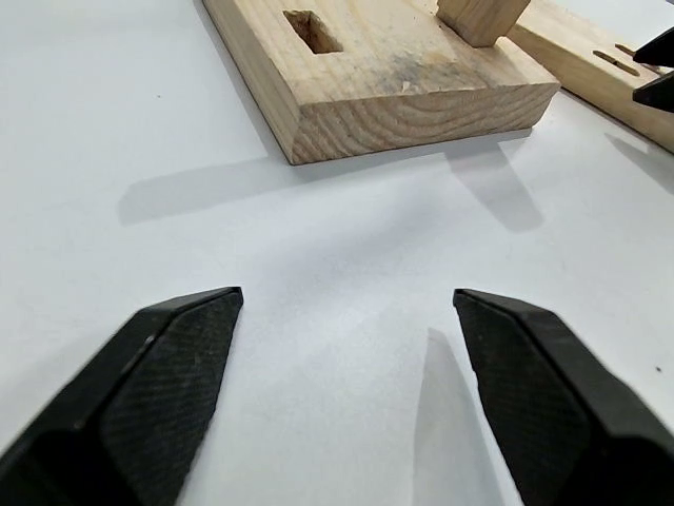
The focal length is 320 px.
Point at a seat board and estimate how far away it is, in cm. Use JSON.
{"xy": [399, 75], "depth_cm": 13.9}
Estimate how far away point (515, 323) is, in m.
0.067
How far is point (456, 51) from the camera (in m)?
0.163
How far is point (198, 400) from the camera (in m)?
0.072
